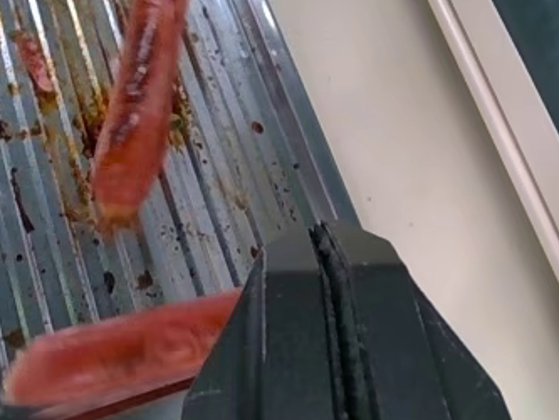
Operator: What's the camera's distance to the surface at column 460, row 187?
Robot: approx. 30.0cm
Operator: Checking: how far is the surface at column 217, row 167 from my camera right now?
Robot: approx. 24.9cm
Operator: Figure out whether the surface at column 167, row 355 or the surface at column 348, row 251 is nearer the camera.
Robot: the surface at column 348, row 251
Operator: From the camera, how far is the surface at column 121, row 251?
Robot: approx. 21.8cm
